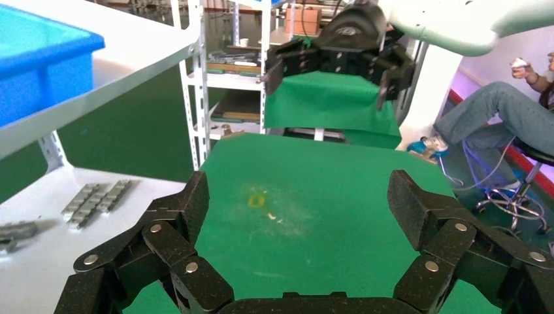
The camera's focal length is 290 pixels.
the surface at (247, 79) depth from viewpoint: 1.69 m
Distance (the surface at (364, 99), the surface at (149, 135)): 1.90 m
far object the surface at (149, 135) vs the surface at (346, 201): the surface at (149, 135)
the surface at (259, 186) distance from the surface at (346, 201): 0.19 m
